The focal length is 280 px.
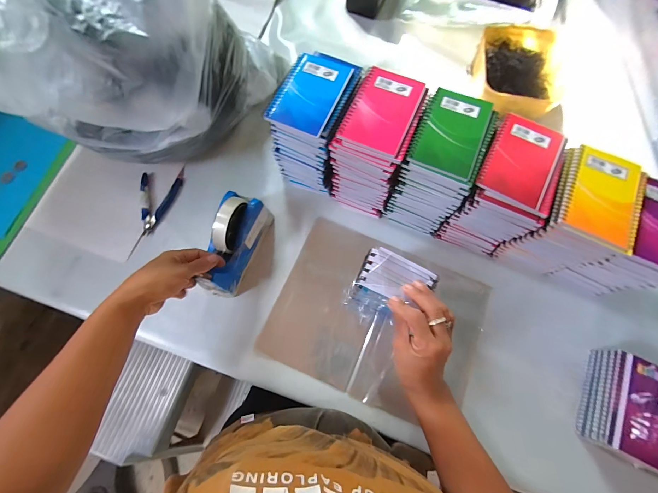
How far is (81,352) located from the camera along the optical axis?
283mm

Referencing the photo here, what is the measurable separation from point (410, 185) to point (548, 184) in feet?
0.563

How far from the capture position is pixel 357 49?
65.0 cm

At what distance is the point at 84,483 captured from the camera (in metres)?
0.996

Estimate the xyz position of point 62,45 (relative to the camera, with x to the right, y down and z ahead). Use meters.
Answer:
(-0.262, -0.198, 0.278)

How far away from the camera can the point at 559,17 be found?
693 millimetres

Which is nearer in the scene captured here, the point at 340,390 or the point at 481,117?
the point at 481,117

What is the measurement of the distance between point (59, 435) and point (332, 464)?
0.805ft

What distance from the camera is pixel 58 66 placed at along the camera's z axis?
0.287 metres

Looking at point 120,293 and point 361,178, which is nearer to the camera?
point 120,293

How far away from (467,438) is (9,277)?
0.720 m

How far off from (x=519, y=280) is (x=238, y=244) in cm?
47.1

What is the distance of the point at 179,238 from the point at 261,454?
39.4 cm

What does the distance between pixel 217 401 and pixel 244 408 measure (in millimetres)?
537

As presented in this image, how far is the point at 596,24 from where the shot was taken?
682 mm

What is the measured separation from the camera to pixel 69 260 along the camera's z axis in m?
0.484

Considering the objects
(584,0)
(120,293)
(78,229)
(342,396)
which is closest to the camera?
(120,293)

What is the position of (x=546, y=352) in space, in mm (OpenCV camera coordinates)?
(353, 172, 459)

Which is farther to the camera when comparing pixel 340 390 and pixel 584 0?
pixel 584 0

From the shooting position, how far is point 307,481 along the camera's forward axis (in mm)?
219

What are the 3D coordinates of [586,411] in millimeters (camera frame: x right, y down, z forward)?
(384, 247, 422)

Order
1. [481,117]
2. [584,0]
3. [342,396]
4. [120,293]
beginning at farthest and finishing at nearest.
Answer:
[584,0]
[342,396]
[481,117]
[120,293]

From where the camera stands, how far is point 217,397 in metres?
1.014
